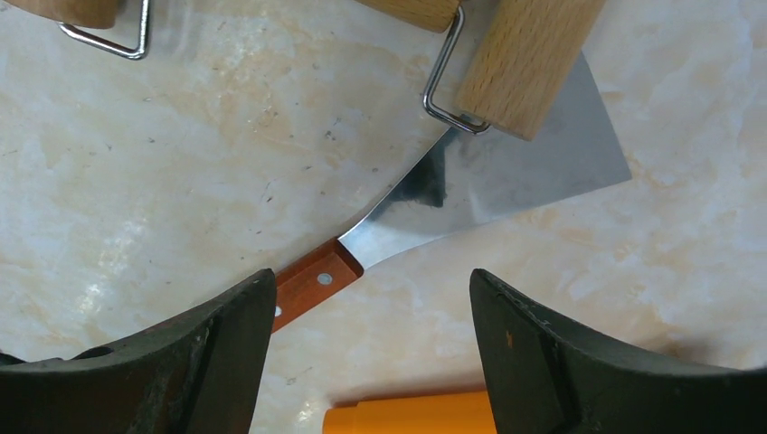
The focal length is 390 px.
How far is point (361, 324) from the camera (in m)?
0.216
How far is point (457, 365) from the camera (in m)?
0.233
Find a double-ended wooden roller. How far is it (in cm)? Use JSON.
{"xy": [525, 56], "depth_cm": 11.8}
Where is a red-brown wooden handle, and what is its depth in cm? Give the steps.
Pixel: (328, 268)
Opposite edges: (294, 262), (319, 303)
Size in the image = sqrt((319 - 294)^2 + (303 - 262)^2) = 48 px
Real size ≈ 2.3 cm
Distance = focal length * real size / size in the image = 390 * 2.3 / 48 = 18.7 cm
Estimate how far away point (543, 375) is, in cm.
8.1
